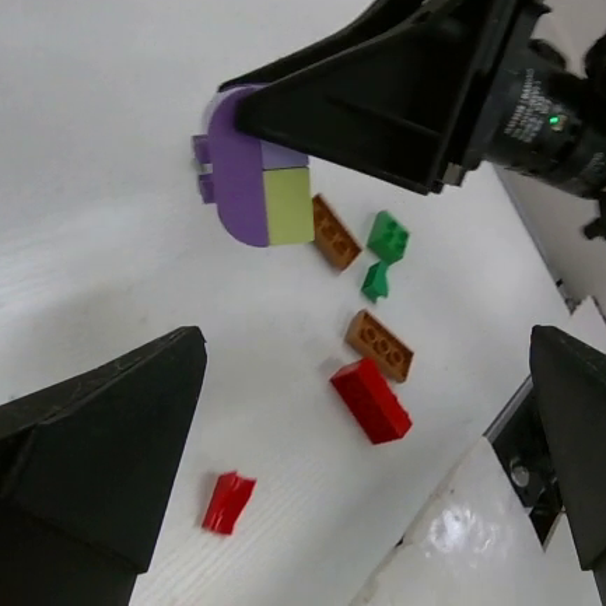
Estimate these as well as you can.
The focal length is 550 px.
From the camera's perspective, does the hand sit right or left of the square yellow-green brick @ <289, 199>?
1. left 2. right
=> 2
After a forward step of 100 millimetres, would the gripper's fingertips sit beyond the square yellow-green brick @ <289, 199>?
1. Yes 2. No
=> 1
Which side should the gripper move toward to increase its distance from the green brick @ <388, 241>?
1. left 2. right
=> 1
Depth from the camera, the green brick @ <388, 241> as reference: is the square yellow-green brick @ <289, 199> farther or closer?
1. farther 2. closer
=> 2
